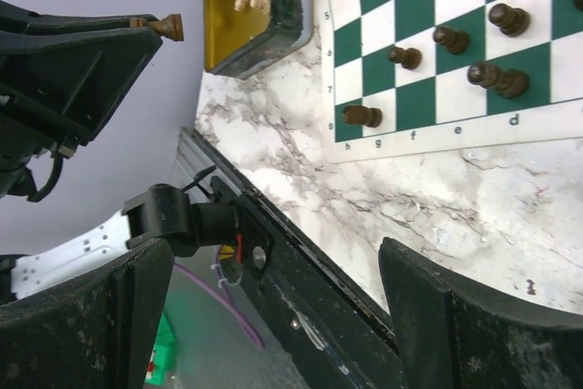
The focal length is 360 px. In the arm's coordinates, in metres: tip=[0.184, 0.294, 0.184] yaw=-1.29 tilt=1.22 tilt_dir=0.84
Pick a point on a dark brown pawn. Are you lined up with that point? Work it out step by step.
Dark brown pawn: pixel (360, 115)
Where the gripper would land, going straight down: (483, 233)
Gap right in the image ≈ -0.081 m
Gap up in the image ≈ 0.096 m
Image right, in the arm's axes = (cos(yaw), sin(yaw)) = (cos(-1.29), sin(-1.29)) = (0.277, -0.961)
Image up, in the arm's axes = (-sin(yaw), cos(yaw)) = (0.961, 0.277)
Move = gap right × image right + gap up × image up = -0.081 × (0.277, -0.961) + 0.096 × (0.961, 0.277) = (0.070, 0.104) m
New position = tip + move = (0.184, 0.294) + (0.070, 0.104) = (0.254, 0.398) m
Distance to move = √(0.070² + 0.104²) = 0.125 m
Lined up (within 0.02 m)? 0.125 ≥ 0.02, so no
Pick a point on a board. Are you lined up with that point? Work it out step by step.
Board: pixel (572, 51)
Where the gripper would land, going straight down: (483, 233)
Gap right in the image ≈ 0.057 m
Gap up in the image ≈ 0.103 m
Image right, in the arm's axes = (cos(yaw), sin(yaw)) = (cos(-1.29), sin(-1.29)) = (0.277, -0.961)
Image up, in the arm's axes = (-sin(yaw), cos(yaw)) = (0.961, 0.277)
Move = gap right × image right + gap up × image up = 0.057 × (0.277, -0.961) + 0.103 × (0.961, 0.277) = (0.115, -0.026) m
New position = tip + move = (0.184, 0.294) + (0.115, -0.026) = (0.299, 0.268) m
Distance to move = √(0.115² + (-0.026)²) = 0.118 m
Lined up (within 0.02 m)? 0.118 ≥ 0.02, so no
